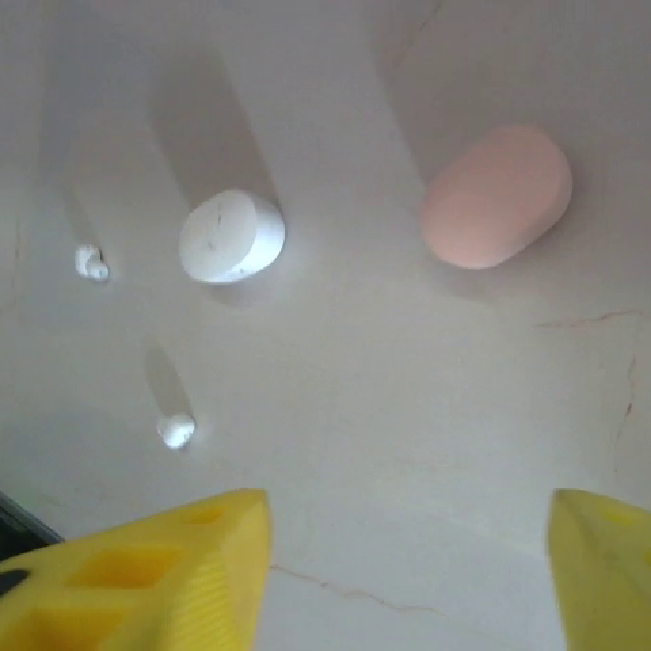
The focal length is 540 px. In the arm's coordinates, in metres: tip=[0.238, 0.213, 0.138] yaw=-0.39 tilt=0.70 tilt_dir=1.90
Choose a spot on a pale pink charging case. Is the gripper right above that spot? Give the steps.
Pale pink charging case: at (501, 195)
Going straight down, the gripper lands at: (570, 425)
Offset right in the image ≈ -0.019 m
Offset up in the image ≈ 0.085 m
Image right, in the arm's axes = (cos(yaw), sin(yaw)) = (cos(-0.39), sin(-0.39)) = (0.925, -0.380)
Image up, in the arm's axes = (-sin(yaw), cos(yaw)) = (0.380, 0.925)
Move = offset right × image right + offset up × image up = -0.019 × (0.925, -0.380) + 0.085 × (0.380, 0.925) = (0.015, 0.086) m
Goal = tip + move = (0.238, 0.213) + (0.015, 0.086) = (0.253, 0.299) m
Length of the move = √(0.015² + 0.086²) = 0.087 m
Lined up (within 0.02 m)? 0.087 ≥ 0.02, so no
